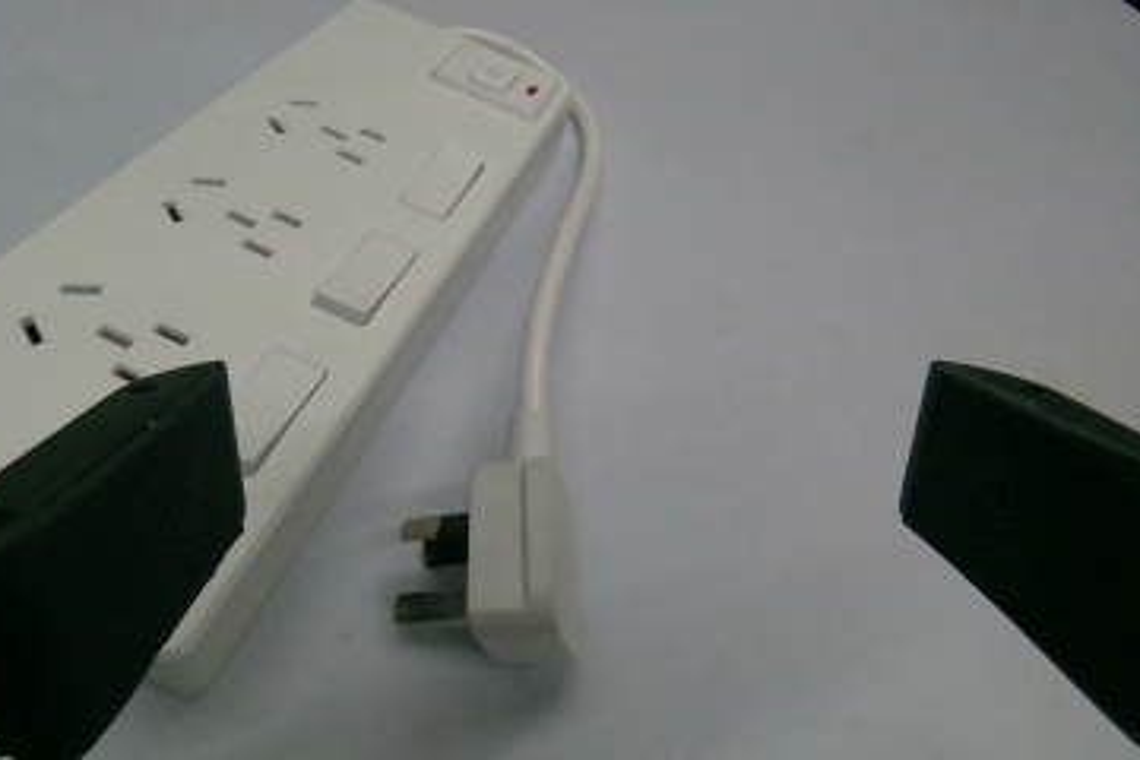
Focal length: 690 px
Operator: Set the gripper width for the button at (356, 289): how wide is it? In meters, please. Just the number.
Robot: 0.013
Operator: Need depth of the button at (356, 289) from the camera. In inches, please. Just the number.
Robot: 6.4
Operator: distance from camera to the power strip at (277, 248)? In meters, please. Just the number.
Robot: 0.167
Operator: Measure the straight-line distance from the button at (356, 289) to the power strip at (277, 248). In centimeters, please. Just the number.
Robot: 2.4
